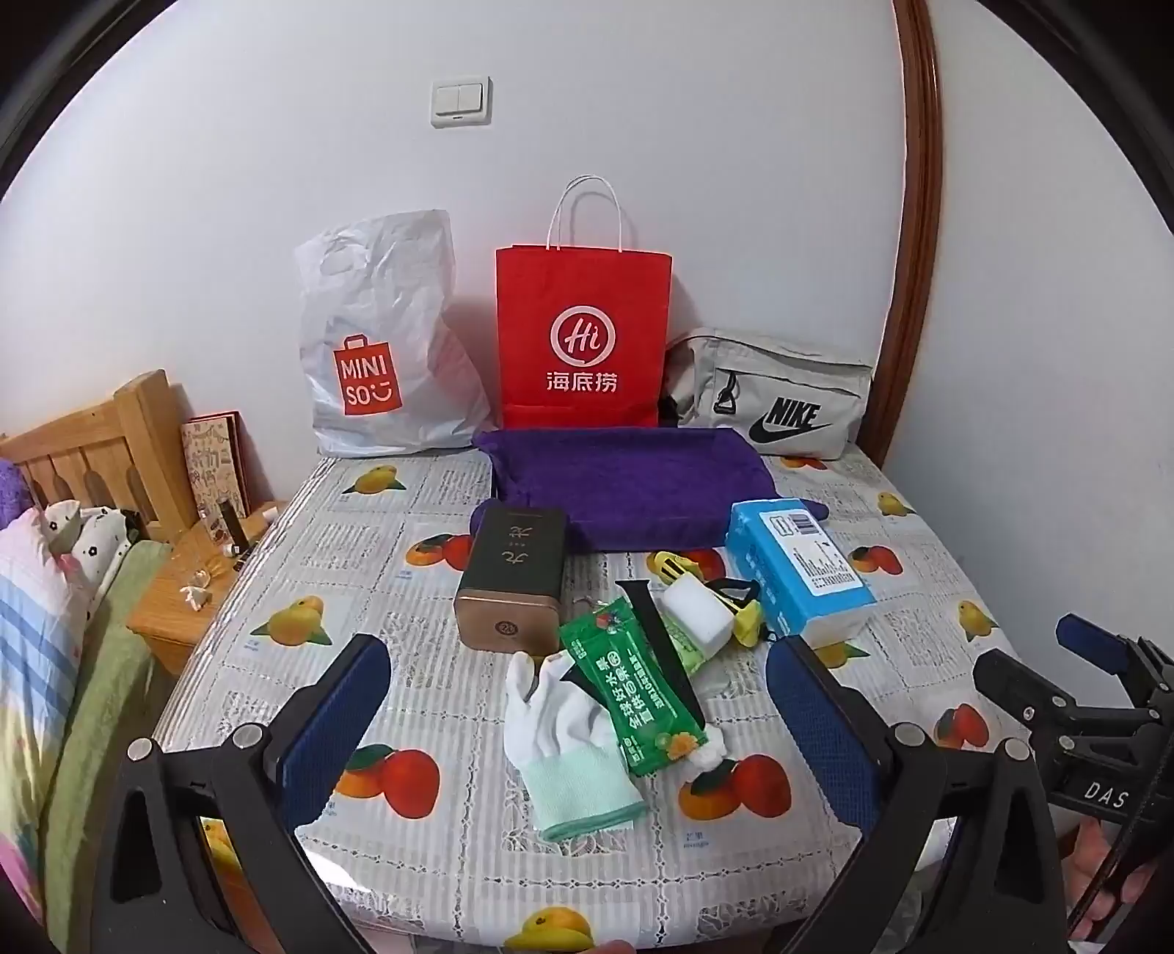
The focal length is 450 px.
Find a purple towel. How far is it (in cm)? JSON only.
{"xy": [629, 488], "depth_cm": 55.0}
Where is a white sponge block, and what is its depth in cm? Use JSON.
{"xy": [687, 601], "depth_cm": 30.4}
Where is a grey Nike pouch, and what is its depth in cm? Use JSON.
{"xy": [792, 398], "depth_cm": 60.3}
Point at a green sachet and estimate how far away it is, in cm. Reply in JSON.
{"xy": [605, 641], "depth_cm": 31.5}
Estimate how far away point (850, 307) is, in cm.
66.0
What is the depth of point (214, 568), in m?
0.609
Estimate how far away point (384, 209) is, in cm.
53.1
